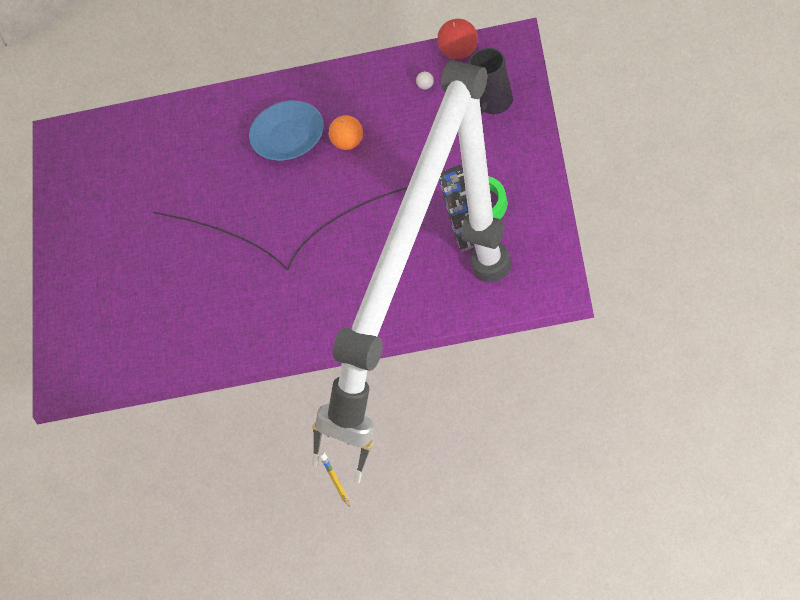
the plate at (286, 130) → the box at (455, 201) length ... 0.49m.
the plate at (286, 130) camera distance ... 3.92m.
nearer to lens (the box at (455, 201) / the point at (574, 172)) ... The box at (455, 201).
